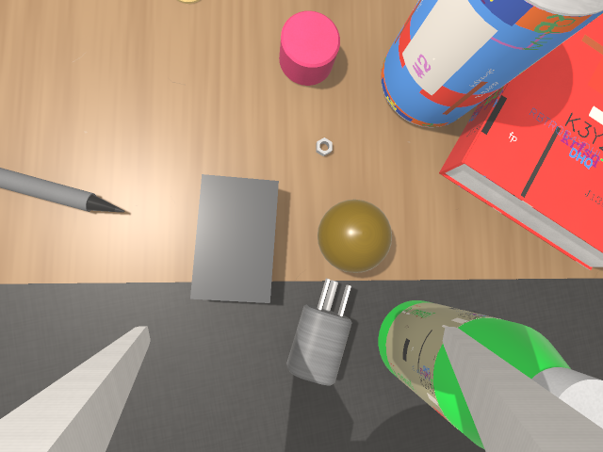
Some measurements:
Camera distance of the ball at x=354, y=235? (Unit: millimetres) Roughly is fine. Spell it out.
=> One hundred ninety-five millimetres
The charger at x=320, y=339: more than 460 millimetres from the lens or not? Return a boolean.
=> False
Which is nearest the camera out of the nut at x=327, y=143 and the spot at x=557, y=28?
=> The spot at x=557, y=28
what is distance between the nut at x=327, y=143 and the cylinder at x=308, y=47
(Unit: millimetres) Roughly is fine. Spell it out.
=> Fifty-seven millimetres
